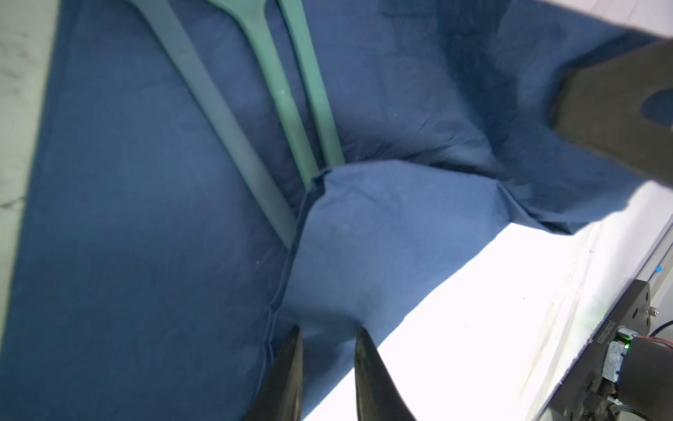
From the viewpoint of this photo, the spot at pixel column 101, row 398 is 0.070 m away.
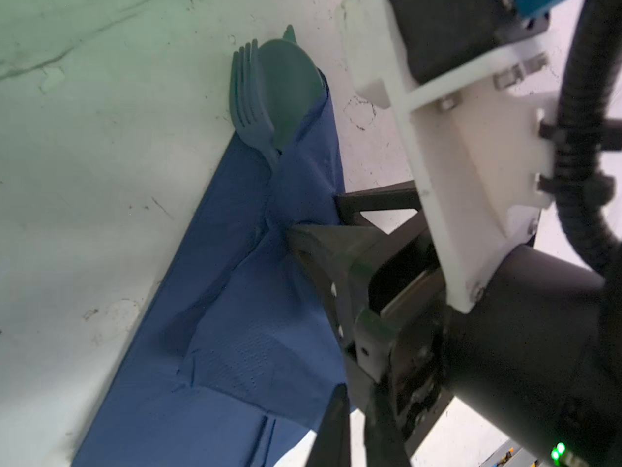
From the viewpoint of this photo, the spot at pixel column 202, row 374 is 0.169 m away.
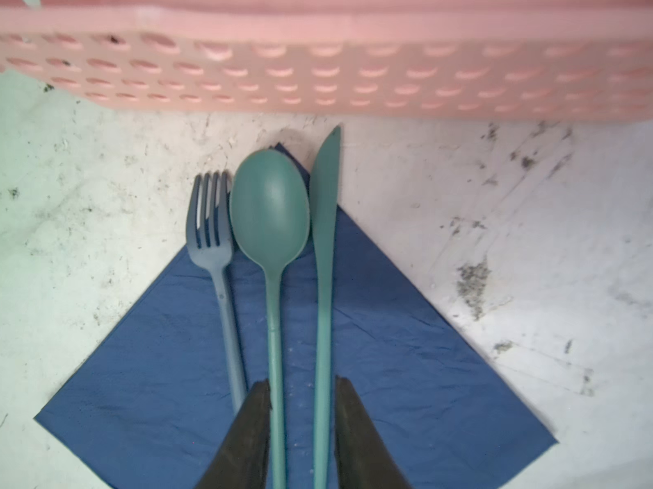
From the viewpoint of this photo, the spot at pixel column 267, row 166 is 0.124 m away.
